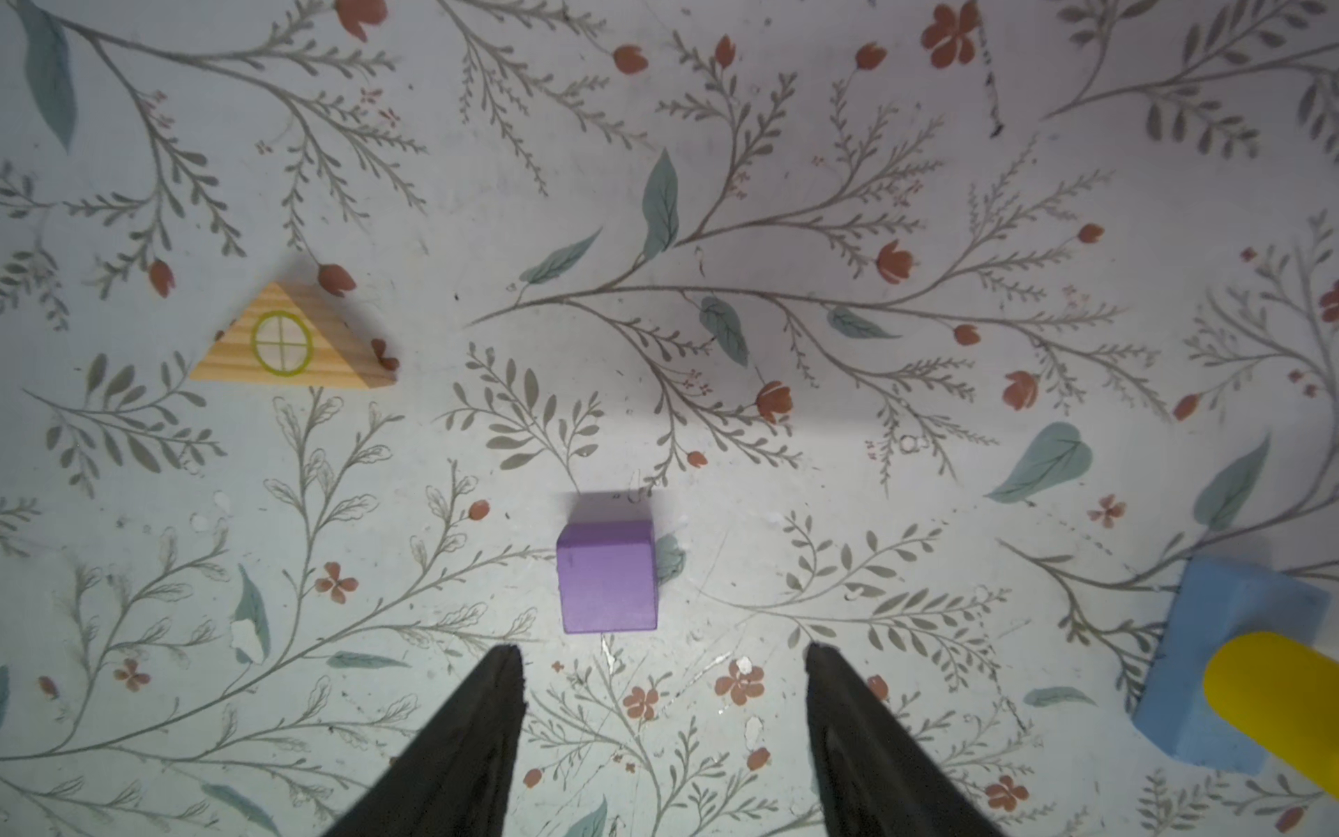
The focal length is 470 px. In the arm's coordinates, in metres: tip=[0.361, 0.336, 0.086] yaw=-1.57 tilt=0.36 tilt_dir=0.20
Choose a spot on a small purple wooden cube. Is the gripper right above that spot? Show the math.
Small purple wooden cube: at (608, 577)
Going straight down, the gripper lands at: (673, 544)
Gap right in the picture ≈ -0.020 m
Gap up in the picture ≈ -0.005 m
Picture right, in the arm's axes = (cos(yaw), sin(yaw)) = (cos(-1.57), sin(-1.57)) = (0.001, -1.000)
Picture up, in the arm's axes = (-sin(yaw), cos(yaw)) = (1.000, 0.001)
Move = gap right * picture right + gap up * picture up = -0.020 * (0.001, -1.000) + (-0.005) * (1.000, 0.001) = (-0.005, 0.020) m
New position = tip + move = (0.361, 0.336) + (-0.005, 0.020) = (0.356, 0.356) m
Length of the move = sqrt((-0.005)^2 + 0.020^2) = 0.021 m
Lined up (within 0.02 m)? 0.021 >= 0.02, so no
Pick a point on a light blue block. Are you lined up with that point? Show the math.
Light blue block: at (1182, 667)
Going straight down, the gripper lands at: (673, 544)
Gap right in the picture ≈ 0.166 m
Gap up in the picture ≈ -0.036 m
Picture right, in the arm's axes = (cos(yaw), sin(yaw)) = (cos(-1.57), sin(-1.57)) = (0.001, -1.000)
Picture up, in the arm's axes = (-sin(yaw), cos(yaw)) = (1.000, 0.001)
Move = gap right * picture right + gap up * picture up = 0.166 * (0.001, -1.000) + (-0.036) * (1.000, 0.001) = (-0.036, -0.166) m
New position = tip + move = (0.361, 0.336) + (-0.036, -0.166) = (0.325, 0.170) m
Length of the move = sqrt((-0.036)^2 + (-0.166)^2) = 0.170 m
Lined up (within 0.02 m)? 0.170 >= 0.02, so no
